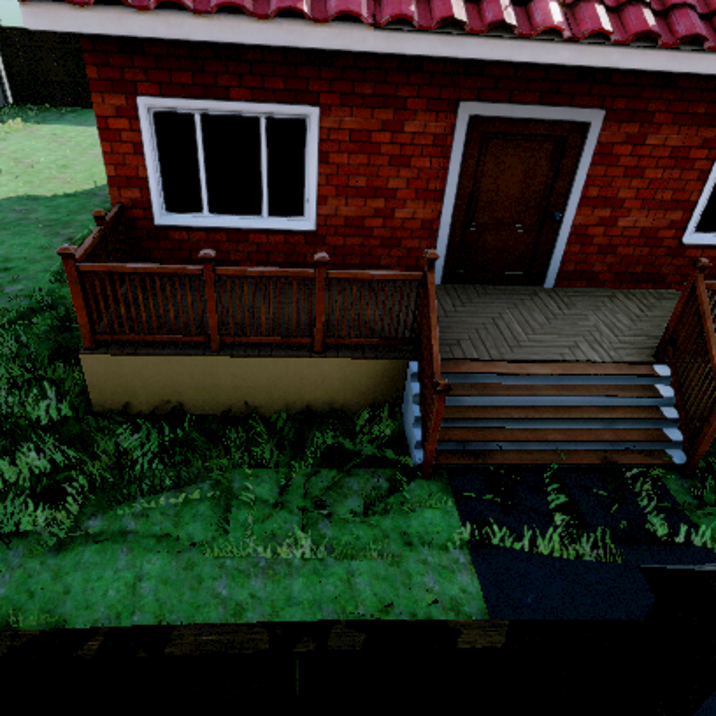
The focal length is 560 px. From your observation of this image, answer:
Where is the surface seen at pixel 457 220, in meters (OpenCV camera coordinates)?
(1.29, -1.74, 7.62)

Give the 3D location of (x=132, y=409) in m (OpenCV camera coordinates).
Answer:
(-2.54, 0.62, 6.25)

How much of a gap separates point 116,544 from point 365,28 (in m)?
5.40

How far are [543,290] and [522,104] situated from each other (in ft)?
7.86

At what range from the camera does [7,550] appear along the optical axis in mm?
4613

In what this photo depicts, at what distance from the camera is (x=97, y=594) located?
425 cm

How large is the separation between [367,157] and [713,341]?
14.2 ft

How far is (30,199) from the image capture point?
12.4 metres

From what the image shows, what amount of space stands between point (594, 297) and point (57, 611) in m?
7.35

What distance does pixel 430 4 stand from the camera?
19.9 ft

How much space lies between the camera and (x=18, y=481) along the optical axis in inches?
209

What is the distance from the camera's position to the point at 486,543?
196 inches

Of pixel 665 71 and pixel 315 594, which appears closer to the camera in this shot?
pixel 315 594

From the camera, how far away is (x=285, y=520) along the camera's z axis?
199 inches

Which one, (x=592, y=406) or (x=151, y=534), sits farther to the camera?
(x=592, y=406)

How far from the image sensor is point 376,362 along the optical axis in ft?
20.4

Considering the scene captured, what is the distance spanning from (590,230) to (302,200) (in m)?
3.85

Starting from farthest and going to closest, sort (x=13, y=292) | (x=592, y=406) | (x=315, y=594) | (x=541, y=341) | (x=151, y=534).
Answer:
1. (x=13, y=292)
2. (x=541, y=341)
3. (x=592, y=406)
4. (x=151, y=534)
5. (x=315, y=594)

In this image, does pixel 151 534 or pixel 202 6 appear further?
pixel 202 6

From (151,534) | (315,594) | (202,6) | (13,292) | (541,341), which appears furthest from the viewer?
(13,292)

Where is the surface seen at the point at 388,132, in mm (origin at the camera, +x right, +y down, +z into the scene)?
(356, -2596, 6972)

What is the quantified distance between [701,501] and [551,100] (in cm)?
476

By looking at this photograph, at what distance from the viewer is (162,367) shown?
601 centimetres
